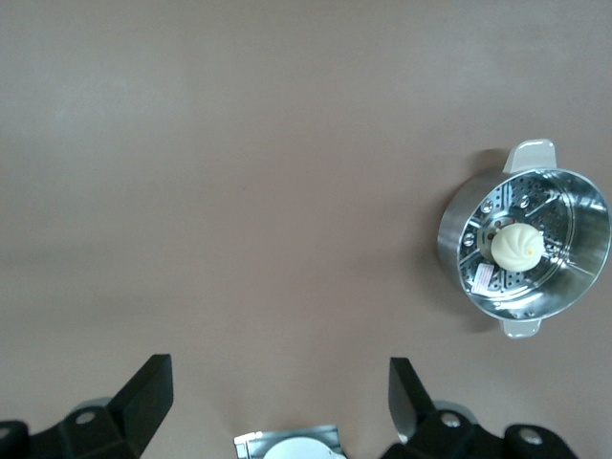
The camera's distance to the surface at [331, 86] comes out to 0.536 m.
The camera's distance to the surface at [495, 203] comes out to 0.598 m.
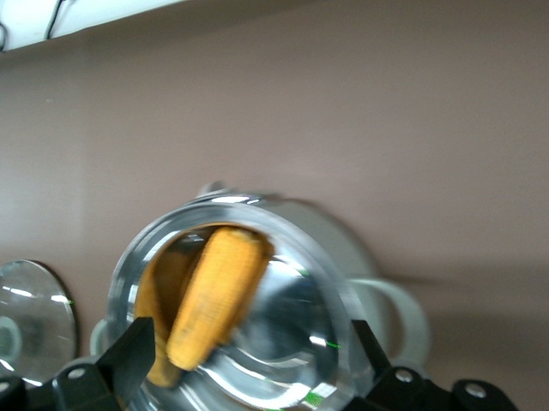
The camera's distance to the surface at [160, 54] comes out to 0.464 m.
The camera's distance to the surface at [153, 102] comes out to 0.467 m.
